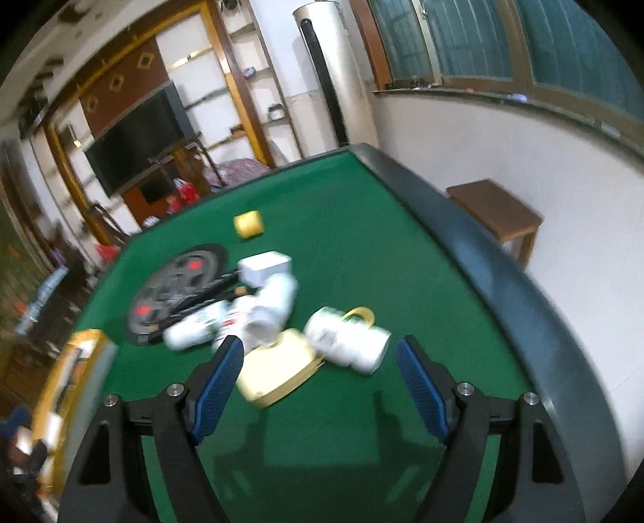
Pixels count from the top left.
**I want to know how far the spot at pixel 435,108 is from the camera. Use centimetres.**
Approx. 104.6 centimetres.

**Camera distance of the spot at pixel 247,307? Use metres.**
Approx. 0.224 metres.

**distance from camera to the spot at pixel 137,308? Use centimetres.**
Approx. 34.7 centimetres.

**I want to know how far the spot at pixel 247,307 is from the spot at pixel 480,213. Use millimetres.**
Approx. 858 millimetres.

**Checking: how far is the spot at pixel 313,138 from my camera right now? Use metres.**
Approx. 2.090 metres.

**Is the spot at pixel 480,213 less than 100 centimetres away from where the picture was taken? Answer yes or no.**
Yes.

